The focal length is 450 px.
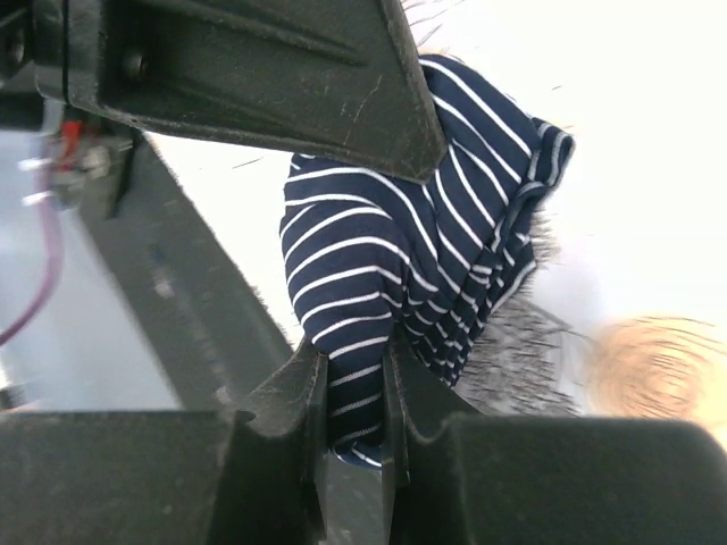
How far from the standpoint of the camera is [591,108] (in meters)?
0.111

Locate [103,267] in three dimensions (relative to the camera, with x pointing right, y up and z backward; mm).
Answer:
(-188, 7, -320)

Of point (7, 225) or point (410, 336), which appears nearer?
point (410, 336)

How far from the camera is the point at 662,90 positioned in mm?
101

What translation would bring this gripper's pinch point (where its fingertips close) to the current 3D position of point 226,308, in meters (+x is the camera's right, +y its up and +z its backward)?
(-0.069, 0.003, -0.080)

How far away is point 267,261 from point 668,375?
0.154m

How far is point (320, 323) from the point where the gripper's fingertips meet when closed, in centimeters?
3.9

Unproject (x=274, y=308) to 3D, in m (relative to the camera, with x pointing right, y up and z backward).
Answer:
(-0.041, -0.014, -0.205)

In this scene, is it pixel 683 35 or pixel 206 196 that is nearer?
pixel 683 35

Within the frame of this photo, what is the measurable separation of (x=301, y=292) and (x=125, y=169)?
213 mm

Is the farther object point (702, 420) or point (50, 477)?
point (702, 420)

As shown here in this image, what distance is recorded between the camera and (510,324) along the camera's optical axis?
135 mm

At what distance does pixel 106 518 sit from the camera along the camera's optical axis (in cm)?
3.0

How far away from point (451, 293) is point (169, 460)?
0.097 metres

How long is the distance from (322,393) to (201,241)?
16.8 centimetres

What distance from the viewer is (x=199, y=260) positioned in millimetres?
237

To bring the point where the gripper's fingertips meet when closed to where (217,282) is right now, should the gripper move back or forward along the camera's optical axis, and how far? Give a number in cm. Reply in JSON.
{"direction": "forward", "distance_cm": 8.1}

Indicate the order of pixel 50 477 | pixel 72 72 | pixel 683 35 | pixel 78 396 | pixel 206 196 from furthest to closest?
pixel 78 396 → pixel 206 196 → pixel 683 35 → pixel 72 72 → pixel 50 477

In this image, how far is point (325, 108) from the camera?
9.9 centimetres

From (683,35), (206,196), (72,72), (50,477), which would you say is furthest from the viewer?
(206,196)

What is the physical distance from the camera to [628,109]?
0.348ft

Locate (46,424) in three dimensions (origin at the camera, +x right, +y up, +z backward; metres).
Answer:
(-0.025, -0.011, -0.034)

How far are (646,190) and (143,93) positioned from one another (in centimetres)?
11.4

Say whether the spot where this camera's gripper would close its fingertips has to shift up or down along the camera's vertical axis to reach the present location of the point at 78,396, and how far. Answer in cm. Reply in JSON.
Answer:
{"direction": "down", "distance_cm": 9.3}

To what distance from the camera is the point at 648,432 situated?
3.3 centimetres

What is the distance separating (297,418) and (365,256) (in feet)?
0.164

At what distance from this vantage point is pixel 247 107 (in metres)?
0.095
